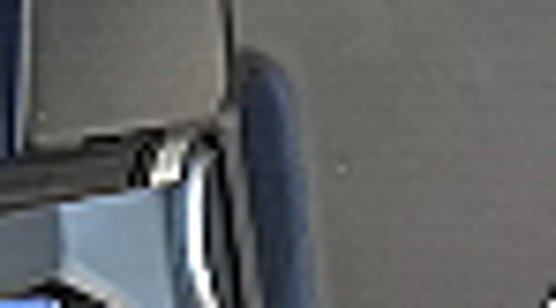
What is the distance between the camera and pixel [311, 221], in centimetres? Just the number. 40.9
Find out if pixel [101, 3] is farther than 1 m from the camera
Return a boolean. false
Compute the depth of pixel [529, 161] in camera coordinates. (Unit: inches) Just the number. 15.4
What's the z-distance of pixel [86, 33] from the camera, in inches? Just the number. 20.1
